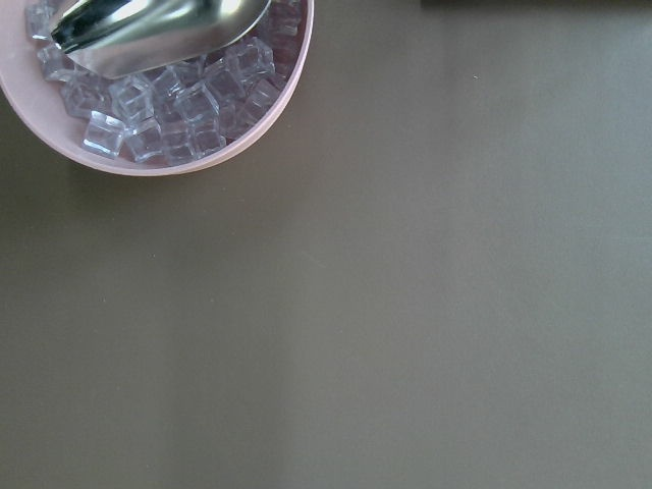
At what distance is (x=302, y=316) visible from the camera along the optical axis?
0.36 m

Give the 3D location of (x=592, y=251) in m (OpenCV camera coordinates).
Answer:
(0.201, 0.006, 0.356)

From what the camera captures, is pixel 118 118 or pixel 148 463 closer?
pixel 118 118

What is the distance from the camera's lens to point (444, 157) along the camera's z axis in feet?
1.19

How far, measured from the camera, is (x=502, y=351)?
0.36m

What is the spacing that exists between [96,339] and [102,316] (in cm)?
1.9

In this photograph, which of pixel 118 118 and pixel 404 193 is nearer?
pixel 118 118

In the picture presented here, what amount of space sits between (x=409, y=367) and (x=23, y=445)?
0.31 meters

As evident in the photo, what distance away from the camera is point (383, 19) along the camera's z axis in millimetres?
367

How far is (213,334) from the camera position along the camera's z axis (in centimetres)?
36.7

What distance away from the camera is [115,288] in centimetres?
37.1

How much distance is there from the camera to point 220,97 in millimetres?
309

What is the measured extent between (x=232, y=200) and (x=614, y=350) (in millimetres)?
313

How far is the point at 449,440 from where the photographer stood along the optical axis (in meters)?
0.36

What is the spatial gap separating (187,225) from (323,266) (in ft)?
0.36

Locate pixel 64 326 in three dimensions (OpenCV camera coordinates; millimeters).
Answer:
(-208, 66, 372)

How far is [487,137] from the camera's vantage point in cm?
36.2

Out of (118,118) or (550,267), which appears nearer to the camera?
(118,118)

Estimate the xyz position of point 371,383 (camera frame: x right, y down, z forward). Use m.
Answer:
(0.034, 0.108, 0.361)

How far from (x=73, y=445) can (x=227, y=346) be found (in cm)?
14.5

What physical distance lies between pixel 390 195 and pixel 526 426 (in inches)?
7.98
